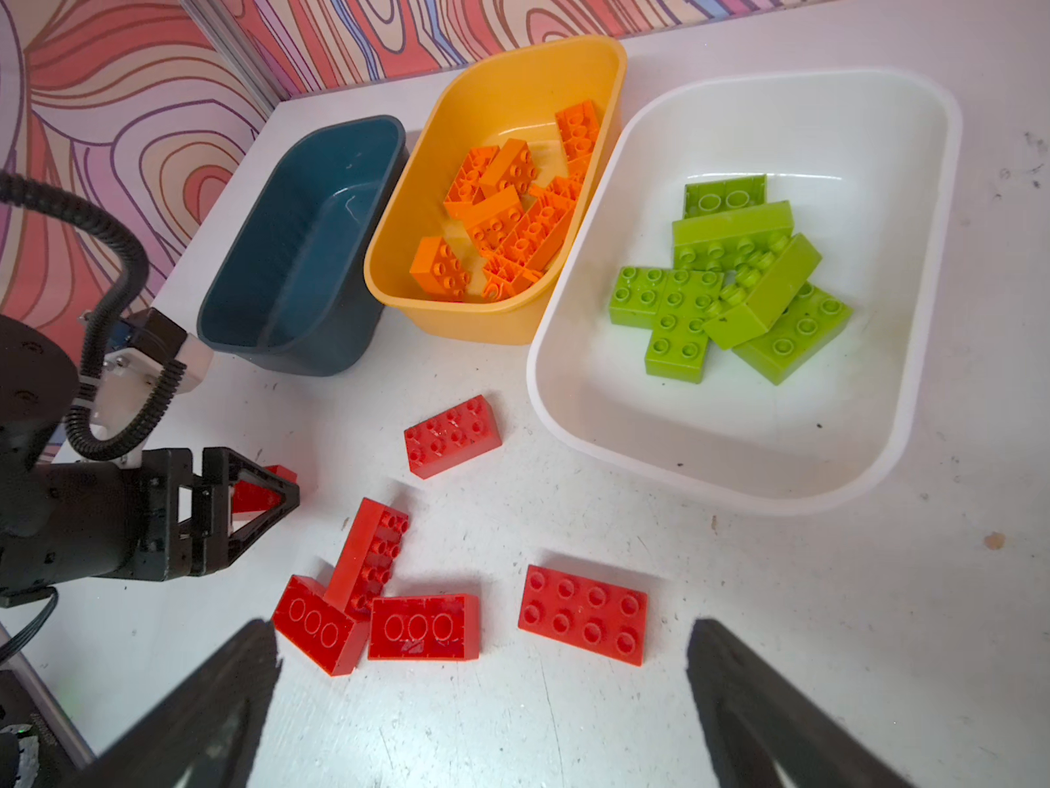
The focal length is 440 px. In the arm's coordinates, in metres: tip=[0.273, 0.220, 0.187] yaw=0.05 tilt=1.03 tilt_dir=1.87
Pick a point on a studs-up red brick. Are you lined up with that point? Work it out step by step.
Studs-up red brick: pixel (584, 614)
Where the gripper would land if lowered vertically: (592, 649)
Gap right in the picture ≈ -0.002 m
Gap up in the picture ≈ 0.015 m
Picture right, in the arm's axes = (cos(yaw), sin(yaw)) = (cos(0.05), sin(0.05)) = (0.999, 0.050)
Picture up, in the arm's axes = (-sin(yaw), cos(yaw)) = (-0.050, 0.999)
Move = gap right * picture right + gap up * picture up = -0.002 * (0.999, 0.050) + 0.015 * (-0.050, 0.999) = (-0.003, 0.015) m
Target = tip + move = (0.273, 0.220) + (-0.003, 0.015) = (0.270, 0.235) m
Length of the move = sqrt((-0.003)^2 + 0.015^2) = 0.015 m
Lined up (within 0.02 m)? 0.015 < 0.02, so yes
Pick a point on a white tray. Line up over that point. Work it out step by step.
White tray: pixel (758, 443)
Where the gripper would land if lowered vertically: (592, 649)
Gap right in the picture ≈ 0.102 m
Gap up in the picture ≈ 0.092 m
Picture right, in the arm's axes = (cos(yaw), sin(yaw)) = (cos(0.05), sin(0.05)) = (0.999, 0.050)
Picture up, in the arm's axes = (-sin(yaw), cos(yaw)) = (-0.050, 0.999)
Move = gap right * picture right + gap up * picture up = 0.102 * (0.999, 0.050) + 0.092 * (-0.050, 0.999) = (0.097, 0.097) m
Target = tip + move = (0.273, 0.220) + (0.097, 0.097) = (0.370, 0.317) m
Length of the move = sqrt(0.097^2 + 0.097^2) = 0.137 m
Lined up before the move (within 0.02 m)? 0.137 >= 0.02, so no
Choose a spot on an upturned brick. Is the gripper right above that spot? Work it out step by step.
Upturned brick: pixel (317, 624)
Where the gripper would land if lowered vertically: (592, 649)
Gap right in the picture ≈ -0.172 m
Gap up in the picture ≈ 0.017 m
Picture right, in the arm's axes = (cos(yaw), sin(yaw)) = (cos(0.05), sin(0.05)) = (0.999, 0.050)
Picture up, in the arm's axes = (-sin(yaw), cos(yaw)) = (-0.050, 0.999)
Move = gap right * picture right + gap up * picture up = -0.172 * (0.999, 0.050) + 0.017 * (-0.050, 0.999) = (-0.173, 0.008) m
Target = tip + move = (0.273, 0.220) + (-0.173, 0.008) = (0.100, 0.228) m
Length of the move = sqrt((-0.173)^2 + 0.008^2) = 0.173 m
Lined up (within 0.02 m)? 0.173 >= 0.02, so no
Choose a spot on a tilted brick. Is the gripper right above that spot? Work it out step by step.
Tilted brick: pixel (369, 557)
Where the gripper would land if lowered vertically: (592, 649)
Gap right in the picture ≈ -0.132 m
Gap up in the picture ≈ 0.051 m
Picture right, in the arm's axes = (cos(yaw), sin(yaw)) = (cos(0.05), sin(0.05)) = (0.999, 0.050)
Picture up, in the arm's axes = (-sin(yaw), cos(yaw)) = (-0.050, 0.999)
Move = gap right * picture right + gap up * picture up = -0.132 * (0.999, 0.050) + 0.051 * (-0.050, 0.999) = (-0.134, 0.044) m
Target = tip + move = (0.273, 0.220) + (-0.134, 0.044) = (0.139, 0.264) m
Length of the move = sqrt((-0.134)^2 + 0.044^2) = 0.141 m
Lined up (within 0.02 m)? 0.141 >= 0.02, so no
